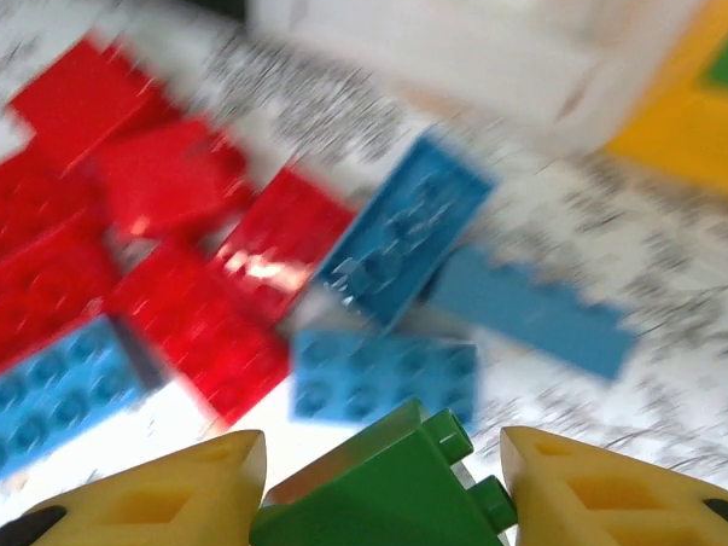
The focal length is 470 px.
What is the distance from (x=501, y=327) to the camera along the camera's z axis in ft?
0.475

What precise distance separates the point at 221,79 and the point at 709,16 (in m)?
0.159

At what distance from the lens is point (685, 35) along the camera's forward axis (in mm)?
117

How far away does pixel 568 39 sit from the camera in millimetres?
134

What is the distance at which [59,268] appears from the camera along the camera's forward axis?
6.41 inches

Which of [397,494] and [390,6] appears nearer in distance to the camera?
[397,494]

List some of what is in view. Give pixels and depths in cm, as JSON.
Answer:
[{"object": "blue legos", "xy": [402, 230], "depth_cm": 15.7}, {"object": "green lego", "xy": [390, 515], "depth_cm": 7.8}]

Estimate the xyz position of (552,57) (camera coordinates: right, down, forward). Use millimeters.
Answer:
(55, -63, 135)

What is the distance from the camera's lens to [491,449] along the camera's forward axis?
174 mm

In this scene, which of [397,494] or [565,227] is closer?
[397,494]

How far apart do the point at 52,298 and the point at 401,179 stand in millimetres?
126

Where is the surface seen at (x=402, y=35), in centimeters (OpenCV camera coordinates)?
(1.2, -7.3, 14.3)

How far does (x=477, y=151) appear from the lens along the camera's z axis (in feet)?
0.588

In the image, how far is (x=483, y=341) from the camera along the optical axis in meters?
0.176

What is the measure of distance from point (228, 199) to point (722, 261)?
0.181 meters

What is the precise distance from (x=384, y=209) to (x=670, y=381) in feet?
0.410

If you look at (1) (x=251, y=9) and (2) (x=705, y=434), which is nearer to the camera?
(1) (x=251, y=9)

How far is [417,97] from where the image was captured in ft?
0.595
